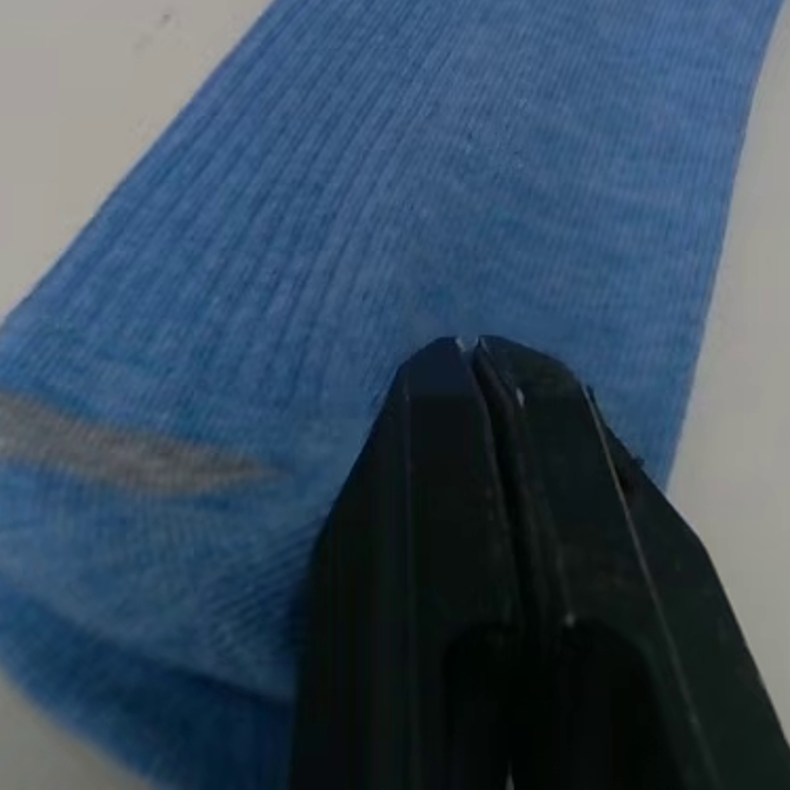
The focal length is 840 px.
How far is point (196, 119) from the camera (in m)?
0.118
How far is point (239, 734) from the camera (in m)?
0.070
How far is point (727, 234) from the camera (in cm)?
11.5
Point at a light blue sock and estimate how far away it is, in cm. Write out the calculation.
Pixel: (472, 131)
Opposite edges: (200, 91), (678, 422)
Size in pixels = √((678 - 200)² + (422 - 91)²) = 581 px
Real size ≈ 7.9 cm
Depth = focal length × real size / size in pixels = 840 × 7.9 / 581 = 11.4 cm
